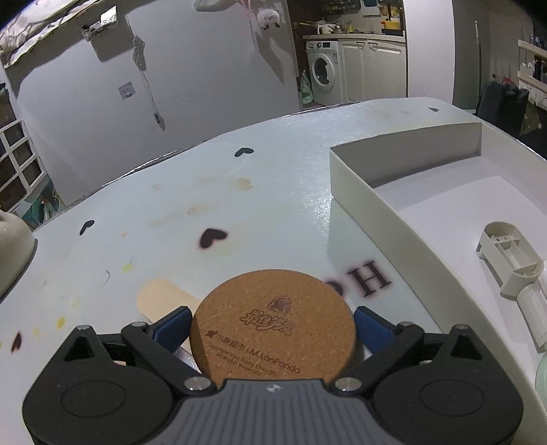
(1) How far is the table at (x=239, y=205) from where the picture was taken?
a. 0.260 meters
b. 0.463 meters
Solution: a
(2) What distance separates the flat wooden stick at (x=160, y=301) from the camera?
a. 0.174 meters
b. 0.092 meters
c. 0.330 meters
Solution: a
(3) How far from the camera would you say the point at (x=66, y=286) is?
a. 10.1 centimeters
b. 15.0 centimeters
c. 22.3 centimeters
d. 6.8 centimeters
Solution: c
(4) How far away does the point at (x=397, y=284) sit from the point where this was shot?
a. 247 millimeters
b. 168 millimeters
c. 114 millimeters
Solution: b
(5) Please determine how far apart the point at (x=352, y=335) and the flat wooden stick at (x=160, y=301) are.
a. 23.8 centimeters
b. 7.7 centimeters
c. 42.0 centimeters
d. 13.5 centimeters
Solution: d
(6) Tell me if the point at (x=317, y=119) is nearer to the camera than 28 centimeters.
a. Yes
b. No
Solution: b
